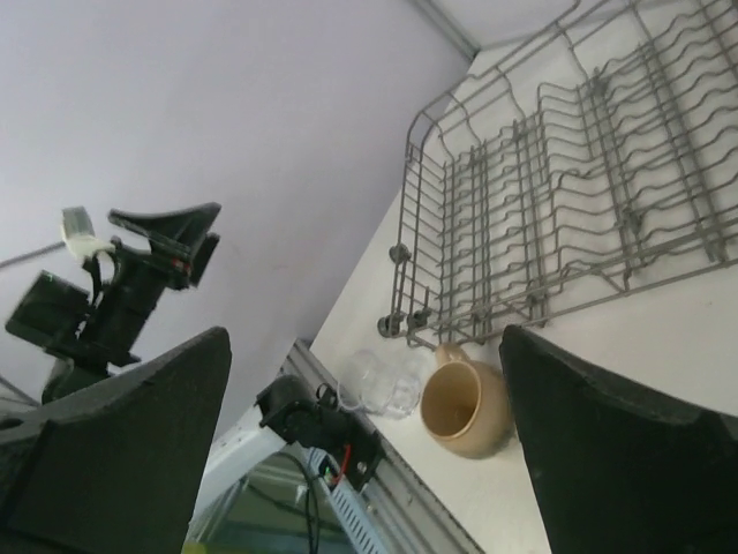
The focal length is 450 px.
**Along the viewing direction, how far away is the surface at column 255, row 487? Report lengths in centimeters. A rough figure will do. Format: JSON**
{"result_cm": 93}

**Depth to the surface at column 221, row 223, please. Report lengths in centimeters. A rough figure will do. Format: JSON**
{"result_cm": 85}

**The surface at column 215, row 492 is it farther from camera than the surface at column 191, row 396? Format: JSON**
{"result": true}

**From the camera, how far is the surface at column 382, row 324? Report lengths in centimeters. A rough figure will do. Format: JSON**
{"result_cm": 61}

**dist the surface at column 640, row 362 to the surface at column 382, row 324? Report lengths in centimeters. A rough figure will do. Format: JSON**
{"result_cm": 30}

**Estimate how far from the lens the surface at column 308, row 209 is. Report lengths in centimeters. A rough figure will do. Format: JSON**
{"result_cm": 92}

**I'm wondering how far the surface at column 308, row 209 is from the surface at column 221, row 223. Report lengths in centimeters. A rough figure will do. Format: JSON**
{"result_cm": 17}

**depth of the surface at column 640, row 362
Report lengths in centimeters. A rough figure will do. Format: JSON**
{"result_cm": 42}

